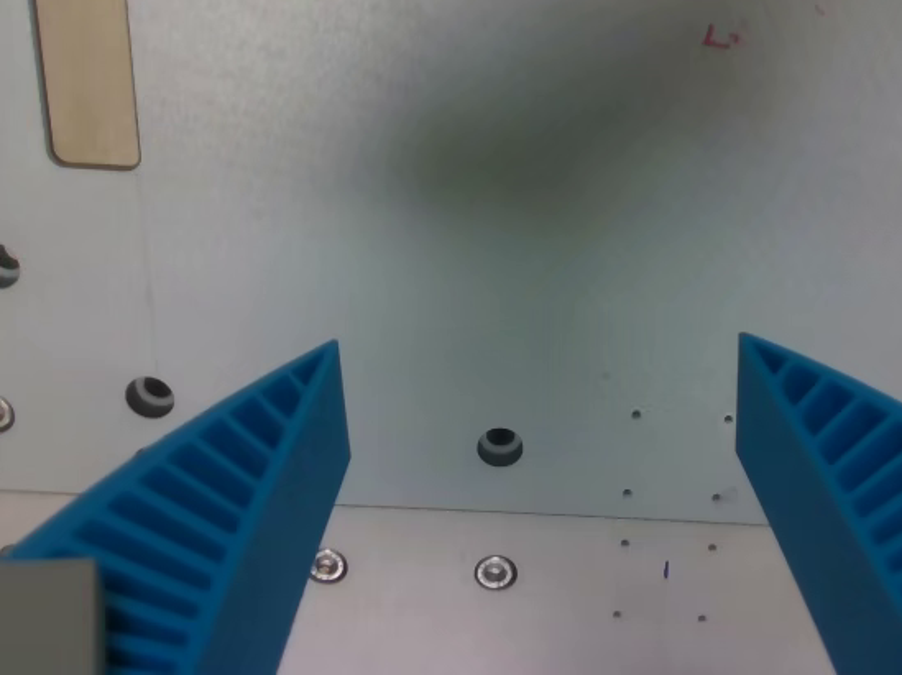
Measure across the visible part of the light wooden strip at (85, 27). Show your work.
Real size ≈ 2.3 cm
Edges: (37, 32), (127, 23)
Size in pixels = √((127 - 37)² + (32 - 23)²) = 90 px
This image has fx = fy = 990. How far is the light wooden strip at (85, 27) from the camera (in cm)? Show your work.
Depth = focal length · real size / size in pixels = 990 · 2.3 / 90 = 25.3 cm
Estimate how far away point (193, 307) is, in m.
0.292
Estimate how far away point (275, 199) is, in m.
0.279
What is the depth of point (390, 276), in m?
0.290
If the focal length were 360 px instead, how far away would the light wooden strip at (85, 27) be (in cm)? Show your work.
Depth = focal length · real size / size in pixels = 360 · 2.3 / 90 = 9.2 cm
